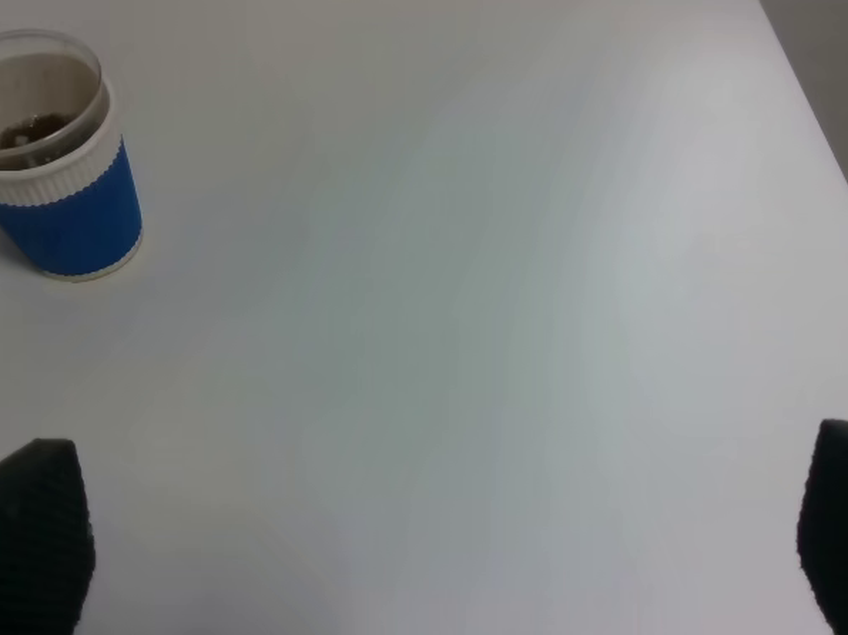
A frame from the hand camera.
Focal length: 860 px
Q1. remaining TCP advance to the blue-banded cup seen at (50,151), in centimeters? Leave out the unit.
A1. 24.3

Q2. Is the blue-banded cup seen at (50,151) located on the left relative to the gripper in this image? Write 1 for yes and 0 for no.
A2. 1

